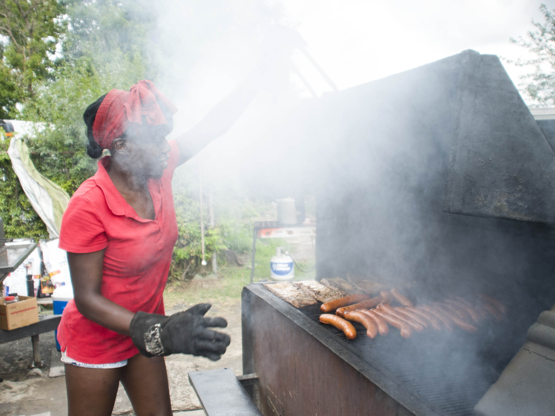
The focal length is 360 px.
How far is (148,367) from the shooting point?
1.81 metres

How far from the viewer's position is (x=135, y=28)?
367cm

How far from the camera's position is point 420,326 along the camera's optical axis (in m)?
2.04

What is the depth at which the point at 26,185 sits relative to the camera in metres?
6.45

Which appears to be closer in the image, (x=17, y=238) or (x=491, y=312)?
(x=491, y=312)

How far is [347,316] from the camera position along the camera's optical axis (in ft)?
7.28

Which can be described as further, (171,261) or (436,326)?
(171,261)

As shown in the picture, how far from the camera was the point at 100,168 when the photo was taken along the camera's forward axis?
163cm

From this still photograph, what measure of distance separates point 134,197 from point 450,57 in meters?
1.63

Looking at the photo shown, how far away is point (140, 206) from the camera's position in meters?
1.68

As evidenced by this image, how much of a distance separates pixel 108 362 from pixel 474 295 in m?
2.13

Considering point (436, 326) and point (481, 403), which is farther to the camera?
point (436, 326)

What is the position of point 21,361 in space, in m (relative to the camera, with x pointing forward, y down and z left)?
(4.10, 1.75, 2.90)

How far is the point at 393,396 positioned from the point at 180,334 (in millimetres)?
844

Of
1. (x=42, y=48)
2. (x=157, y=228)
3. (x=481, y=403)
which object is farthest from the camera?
(x=42, y=48)

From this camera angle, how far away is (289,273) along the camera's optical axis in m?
6.11

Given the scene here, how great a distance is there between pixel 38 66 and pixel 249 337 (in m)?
8.77

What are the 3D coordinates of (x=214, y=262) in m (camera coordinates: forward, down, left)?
(6.80, 1.03, 1.18)

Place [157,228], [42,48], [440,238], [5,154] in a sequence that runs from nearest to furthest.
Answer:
[157,228], [440,238], [5,154], [42,48]

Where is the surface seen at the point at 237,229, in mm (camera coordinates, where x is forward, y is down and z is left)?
(7768, 461, 857)

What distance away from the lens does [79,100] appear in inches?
264

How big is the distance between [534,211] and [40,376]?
4537 mm

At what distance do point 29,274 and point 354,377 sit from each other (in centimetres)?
530
